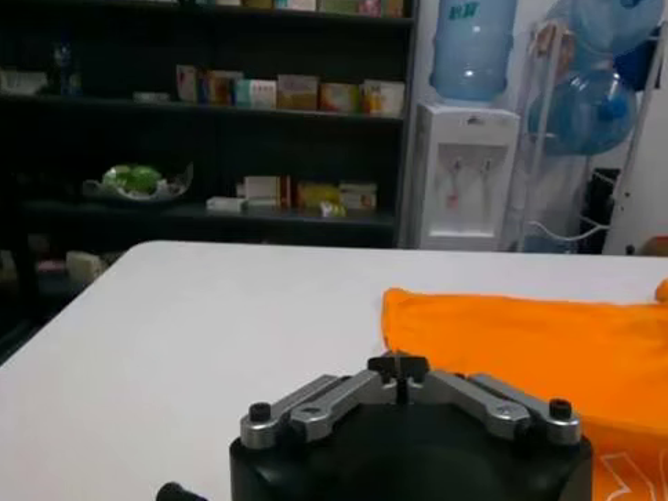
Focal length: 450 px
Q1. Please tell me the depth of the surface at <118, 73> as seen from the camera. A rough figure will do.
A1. Approx. 1.8 metres

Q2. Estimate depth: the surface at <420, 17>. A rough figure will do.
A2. Approx. 1.6 metres

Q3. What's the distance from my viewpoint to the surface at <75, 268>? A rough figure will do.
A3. Approx. 1.9 metres

